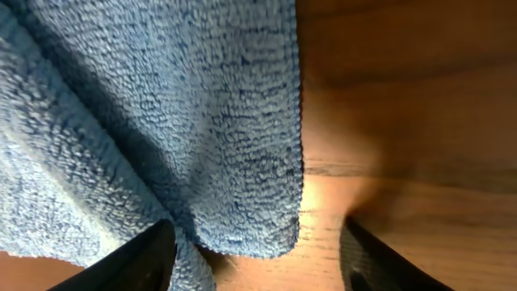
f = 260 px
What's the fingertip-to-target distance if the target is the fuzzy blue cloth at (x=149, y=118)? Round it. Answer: Around 6 cm, I'd say.
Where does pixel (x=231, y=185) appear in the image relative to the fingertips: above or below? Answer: Pixel (x=231, y=185) appears above the fingertips in the image.
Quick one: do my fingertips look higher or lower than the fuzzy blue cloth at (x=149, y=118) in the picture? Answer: The fingertips are lower in the picture.
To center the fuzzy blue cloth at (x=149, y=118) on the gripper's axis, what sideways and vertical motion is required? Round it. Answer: Go 3 cm to the left and 4 cm up.
